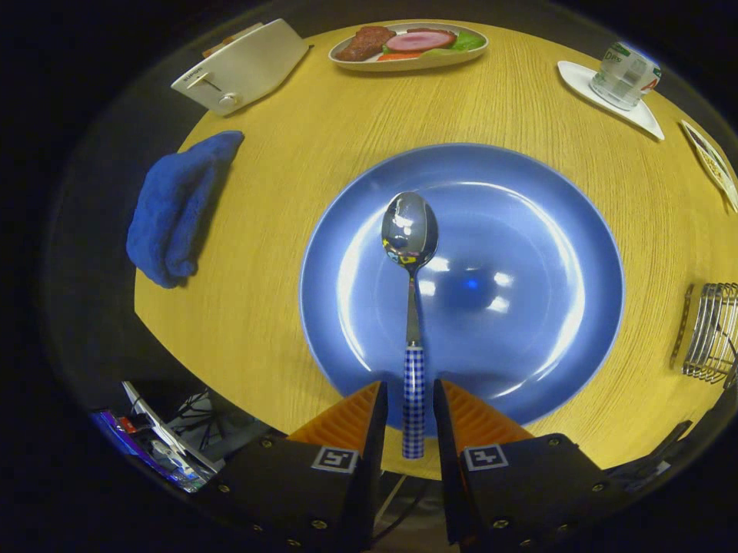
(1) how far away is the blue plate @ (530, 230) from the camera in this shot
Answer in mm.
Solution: 139 mm
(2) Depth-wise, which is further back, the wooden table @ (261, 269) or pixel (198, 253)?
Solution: Pixel (198, 253)
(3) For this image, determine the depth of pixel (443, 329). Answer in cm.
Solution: 15.4 cm
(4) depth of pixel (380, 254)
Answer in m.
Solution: 0.169 m
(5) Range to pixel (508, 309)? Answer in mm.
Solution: 142 mm
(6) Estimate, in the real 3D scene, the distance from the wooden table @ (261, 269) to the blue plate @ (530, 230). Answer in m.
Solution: 0.217 m
